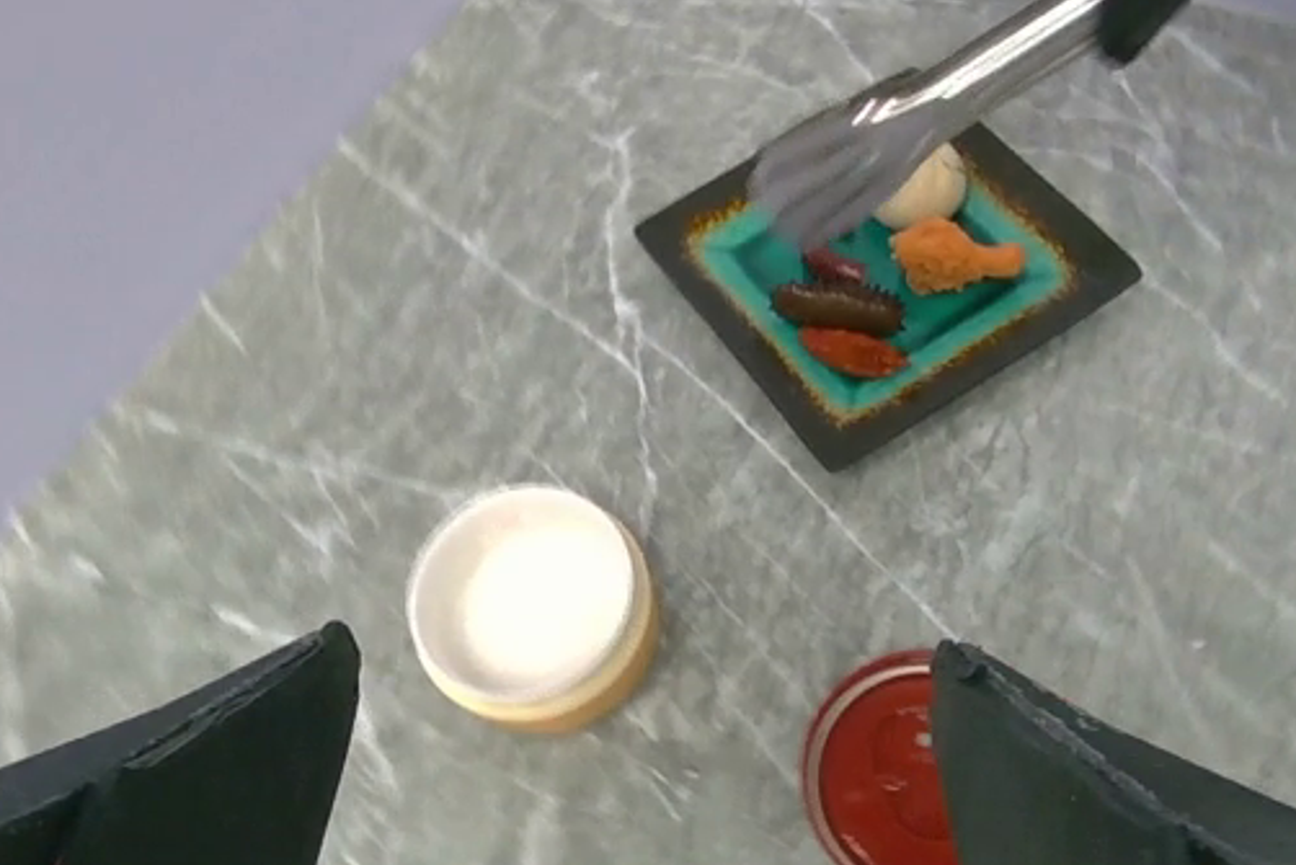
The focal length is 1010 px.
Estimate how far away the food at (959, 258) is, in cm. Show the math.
True span ≈ 3.4 cm
Endpoints: (952, 221), (965, 284)
Span in the image = sqrt((965 - 952)^2 + (284 - 221)^2) = 64 px
Depth = focal length * true span / span in the image = 1010 * 3.4 / 64 = 53.7 cm
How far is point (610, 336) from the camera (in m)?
0.601
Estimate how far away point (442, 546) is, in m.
0.496
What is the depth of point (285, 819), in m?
0.124
